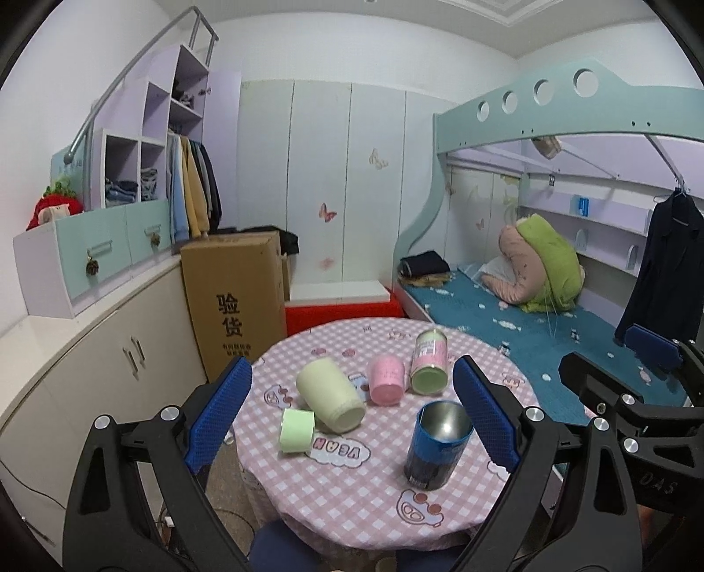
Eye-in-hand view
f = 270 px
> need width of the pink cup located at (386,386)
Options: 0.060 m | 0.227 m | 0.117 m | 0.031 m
0.060 m
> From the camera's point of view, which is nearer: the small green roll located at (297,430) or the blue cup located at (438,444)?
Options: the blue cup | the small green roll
the blue cup
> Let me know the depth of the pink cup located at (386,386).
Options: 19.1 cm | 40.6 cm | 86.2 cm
40.6 cm
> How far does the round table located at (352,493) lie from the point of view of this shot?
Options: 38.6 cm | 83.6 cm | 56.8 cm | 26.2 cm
26.2 cm
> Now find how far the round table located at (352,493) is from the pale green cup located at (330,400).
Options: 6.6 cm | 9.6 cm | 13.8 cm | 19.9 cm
13.8 cm
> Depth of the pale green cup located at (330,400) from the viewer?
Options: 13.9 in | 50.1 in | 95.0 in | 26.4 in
13.9 in
